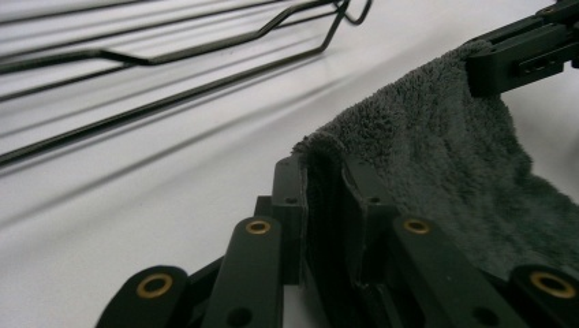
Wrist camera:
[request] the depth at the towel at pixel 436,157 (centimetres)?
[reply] 15.3 centimetres.
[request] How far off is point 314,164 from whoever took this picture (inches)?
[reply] 3.8 inches.
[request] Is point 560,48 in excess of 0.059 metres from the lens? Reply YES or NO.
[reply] YES.
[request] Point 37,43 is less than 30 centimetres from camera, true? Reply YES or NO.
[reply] YES.
